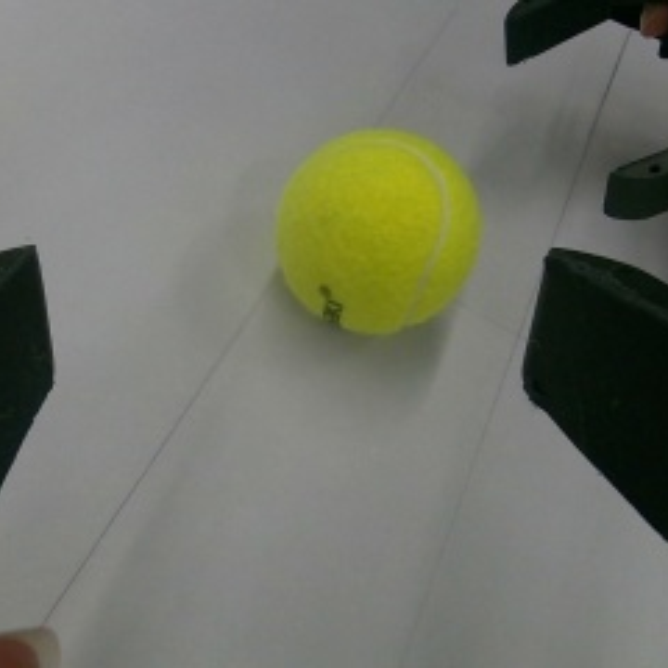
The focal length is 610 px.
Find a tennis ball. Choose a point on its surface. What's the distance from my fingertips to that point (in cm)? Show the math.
Where the fingertips would meet: at (277, 308), depth ≈ 10.8 cm
Tennis ball: at (379, 224), depth ≈ 17.3 cm
Ahead = object depth − fingertip depth = 17.3 − 10.8 = 6.5 cm
Right of the fingertips ≈ 3.2 cm
Down from the fingertips ≈ -2.7 cm
Straight-line distance = √(ahead² + right² + down²) = √(6.5² + 3.2² + (-2.7)²) = 7.7 cm
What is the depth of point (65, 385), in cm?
19.3
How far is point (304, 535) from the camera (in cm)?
18.5
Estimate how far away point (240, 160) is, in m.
0.255
